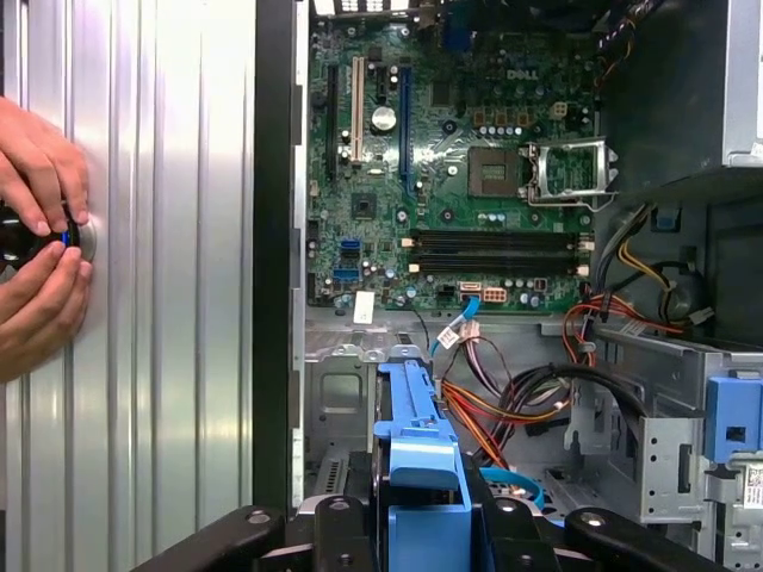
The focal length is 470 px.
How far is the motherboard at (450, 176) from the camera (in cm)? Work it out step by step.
Actual span ≈ 22.7 cm
Endpoints: (446, 309), (456, 32)
Span in the image = √((456 - 446)² + (309 - 32)²) = 277 px
Depth = focal length · actual span / span in the image = 470 · 22.7 / 277 = 38.5 cm
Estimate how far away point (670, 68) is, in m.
0.309
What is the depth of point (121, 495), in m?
0.422
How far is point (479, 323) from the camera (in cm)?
41.2
